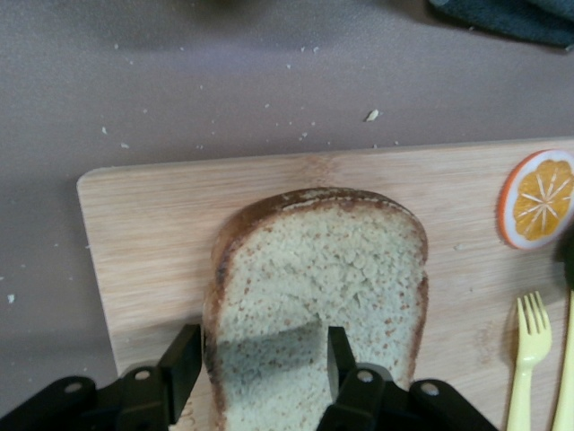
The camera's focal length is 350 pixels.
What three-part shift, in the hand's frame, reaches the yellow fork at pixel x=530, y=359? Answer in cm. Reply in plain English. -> Along the gripper's own axes, the yellow fork at pixel x=530, y=359 is offset from the fingertips by 16.9cm right, 4.0cm down and 5.4cm forward.
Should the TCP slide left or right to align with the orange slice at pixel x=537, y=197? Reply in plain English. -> Relative to the gripper, the orange slice at pixel x=537, y=197 is on the right.
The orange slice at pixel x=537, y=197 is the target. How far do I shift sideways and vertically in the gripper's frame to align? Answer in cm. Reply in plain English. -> The in-plane displacement from the gripper axis to the orange slice at pixel x=537, y=197 amounts to 15.1cm right and 6.7cm up.
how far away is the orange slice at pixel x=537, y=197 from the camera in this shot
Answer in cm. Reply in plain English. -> The z-distance from the camera to the orange slice at pixel x=537, y=197 is 19.3cm.
